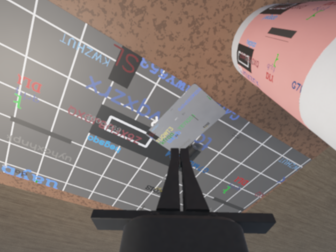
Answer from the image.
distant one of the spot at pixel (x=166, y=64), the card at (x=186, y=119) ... the card at (x=186, y=119)
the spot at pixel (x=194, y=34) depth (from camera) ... 168 millimeters
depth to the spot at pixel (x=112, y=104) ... 204 millimeters
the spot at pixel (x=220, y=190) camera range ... 288 millimeters
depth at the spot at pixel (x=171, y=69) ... 185 millimeters
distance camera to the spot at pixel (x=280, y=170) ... 267 millimeters
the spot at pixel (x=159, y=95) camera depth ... 199 millimeters
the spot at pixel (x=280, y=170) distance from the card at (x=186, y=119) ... 169 millimeters
